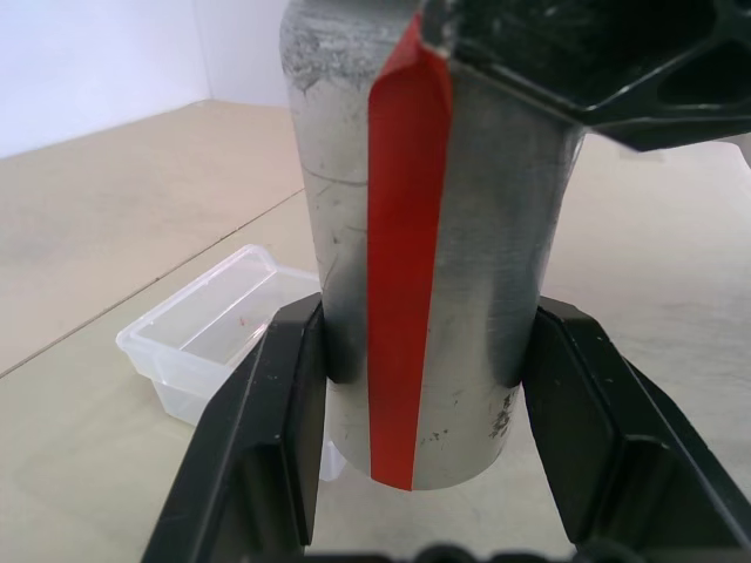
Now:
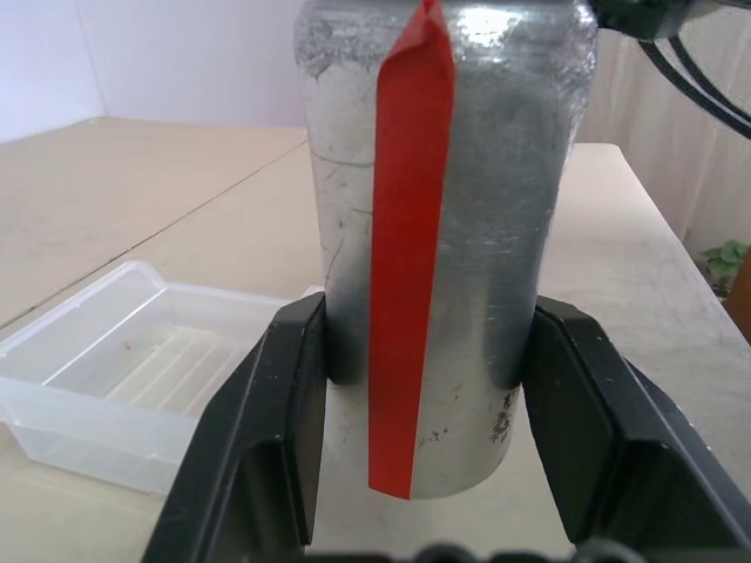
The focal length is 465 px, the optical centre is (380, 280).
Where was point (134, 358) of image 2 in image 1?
[248, 333]
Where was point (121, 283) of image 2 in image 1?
[241, 264]
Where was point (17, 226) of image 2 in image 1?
[141, 203]
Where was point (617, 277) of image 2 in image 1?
[725, 292]
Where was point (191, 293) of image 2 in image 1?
[300, 278]
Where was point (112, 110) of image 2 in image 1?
[217, 94]
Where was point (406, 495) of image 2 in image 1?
moved
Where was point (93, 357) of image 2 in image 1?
[215, 329]
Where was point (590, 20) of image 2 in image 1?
moved
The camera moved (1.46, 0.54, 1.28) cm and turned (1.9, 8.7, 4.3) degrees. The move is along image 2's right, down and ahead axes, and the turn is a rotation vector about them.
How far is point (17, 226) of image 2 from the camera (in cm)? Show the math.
In image 1: (141, 203)
Lens distortion: too large to triangulate
Depth by eye ≈ 38.8 cm
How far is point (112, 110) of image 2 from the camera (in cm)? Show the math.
In image 1: (217, 94)
Lens distortion: small
With the camera's turn undone = (217, 94) rotated by (-1.9, -8.7, -4.3) degrees = (121, 115)
Disparity in x = 121 − 112 = 9 px, too small to triangulate
Depth by eye ≈ 80.7 cm
